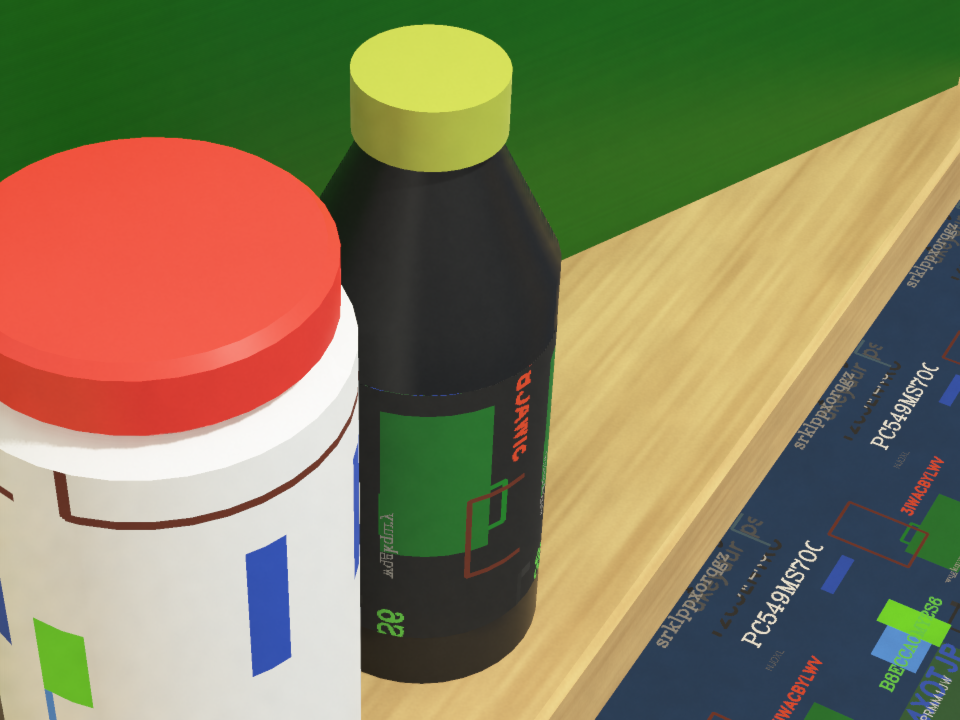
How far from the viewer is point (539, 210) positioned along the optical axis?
398 millimetres

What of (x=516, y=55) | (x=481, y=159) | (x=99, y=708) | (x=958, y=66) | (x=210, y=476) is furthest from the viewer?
(x=958, y=66)

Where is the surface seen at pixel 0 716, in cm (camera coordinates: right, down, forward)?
(-9.9, 7.4, 41.9)

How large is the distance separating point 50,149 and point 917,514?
43.87 inches

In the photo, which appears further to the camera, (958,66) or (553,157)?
(958,66)

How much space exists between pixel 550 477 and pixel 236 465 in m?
0.188

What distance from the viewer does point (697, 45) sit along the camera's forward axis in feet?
1.799

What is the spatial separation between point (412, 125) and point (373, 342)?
0.146 ft

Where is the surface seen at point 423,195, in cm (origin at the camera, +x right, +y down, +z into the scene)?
(-1.0, -3.0, 37.5)

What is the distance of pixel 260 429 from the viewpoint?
320mm

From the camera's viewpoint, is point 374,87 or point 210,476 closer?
point 210,476

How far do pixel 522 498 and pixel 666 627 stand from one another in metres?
0.965

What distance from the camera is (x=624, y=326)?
0.542m

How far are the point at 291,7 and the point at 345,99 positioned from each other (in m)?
0.033

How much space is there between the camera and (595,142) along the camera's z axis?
1.786ft

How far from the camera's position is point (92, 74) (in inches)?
16.89

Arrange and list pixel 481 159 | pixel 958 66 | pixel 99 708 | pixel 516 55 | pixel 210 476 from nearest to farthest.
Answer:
1. pixel 210 476
2. pixel 99 708
3. pixel 481 159
4. pixel 516 55
5. pixel 958 66

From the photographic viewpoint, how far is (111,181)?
1.115 feet

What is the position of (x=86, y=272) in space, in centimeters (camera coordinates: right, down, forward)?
(-6.2, -1.4, 32.1)

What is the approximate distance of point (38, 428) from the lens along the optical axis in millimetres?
317

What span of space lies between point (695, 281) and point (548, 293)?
0.171 meters

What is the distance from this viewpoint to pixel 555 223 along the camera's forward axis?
0.553m
